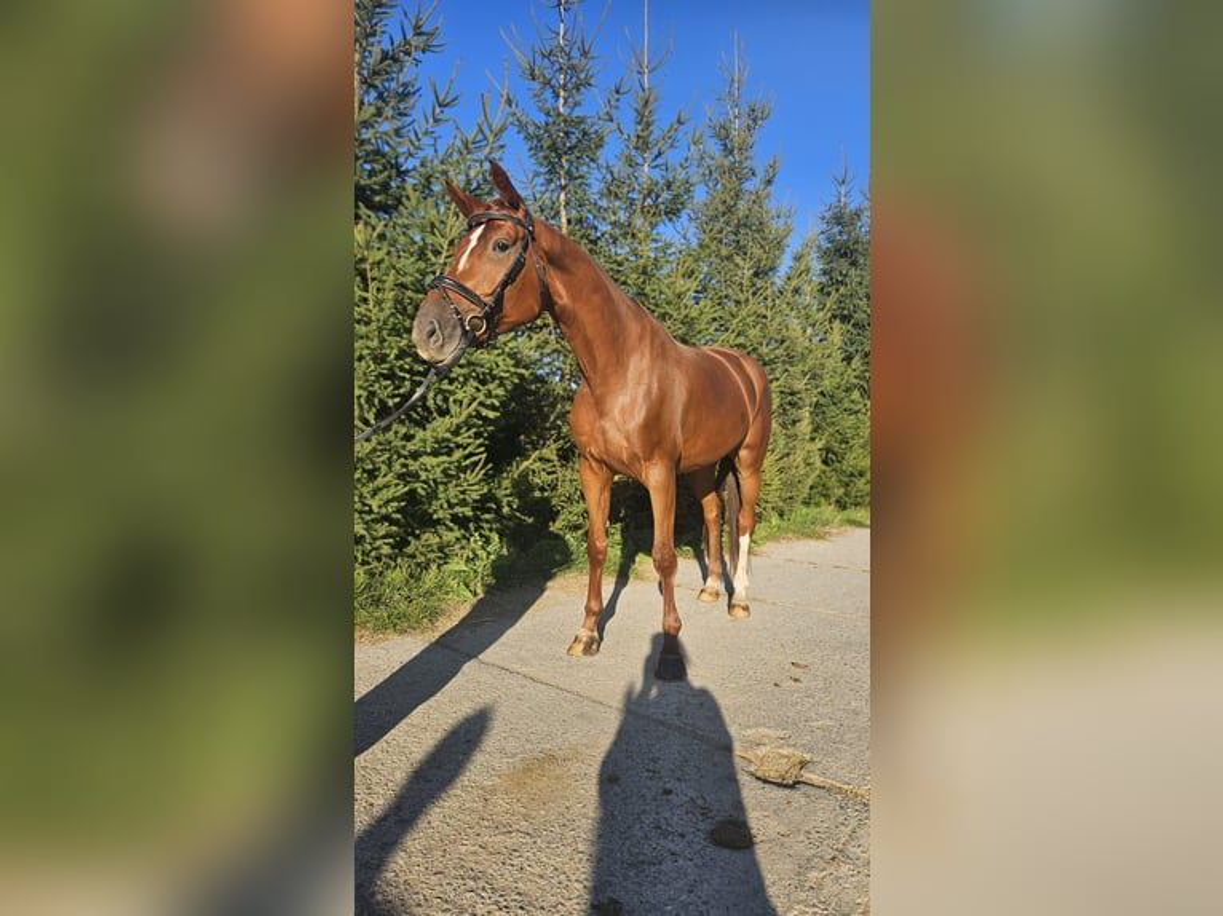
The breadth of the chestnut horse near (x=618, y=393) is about 0.70 m.
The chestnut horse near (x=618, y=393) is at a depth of 2.98 m.
